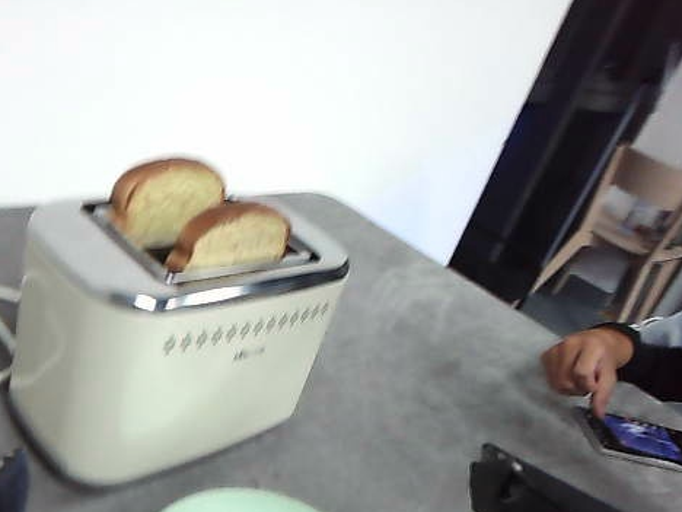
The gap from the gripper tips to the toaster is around 32.1cm.
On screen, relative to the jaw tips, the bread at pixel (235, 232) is higher.
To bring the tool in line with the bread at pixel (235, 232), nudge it left.
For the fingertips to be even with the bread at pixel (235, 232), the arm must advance 34.4cm.
